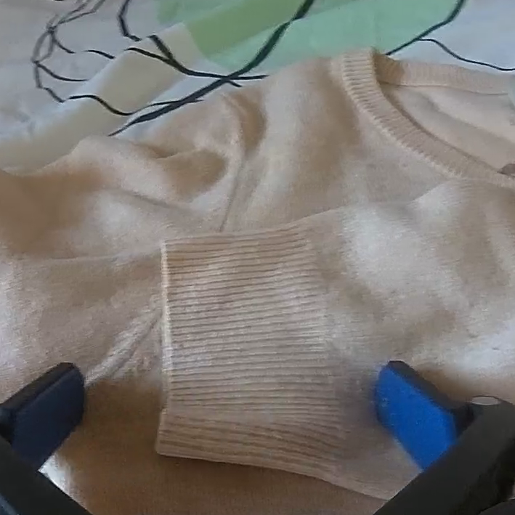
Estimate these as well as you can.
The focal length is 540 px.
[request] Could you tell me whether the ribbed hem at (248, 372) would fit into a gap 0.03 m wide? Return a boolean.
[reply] False
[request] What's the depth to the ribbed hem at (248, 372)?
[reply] About 0.133 m
